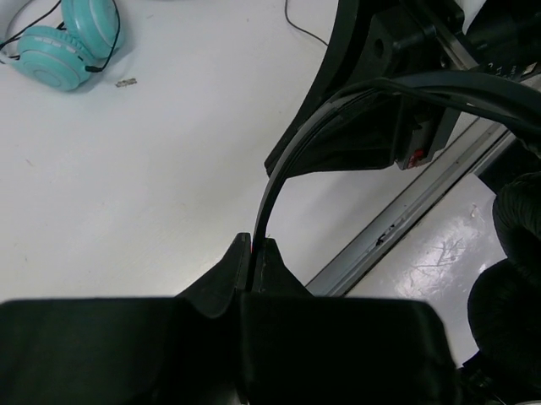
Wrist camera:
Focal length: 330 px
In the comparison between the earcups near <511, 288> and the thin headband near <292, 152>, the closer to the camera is the thin headband.
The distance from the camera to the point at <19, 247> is 43.1 cm.
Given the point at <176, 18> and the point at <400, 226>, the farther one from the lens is the point at <176, 18>.
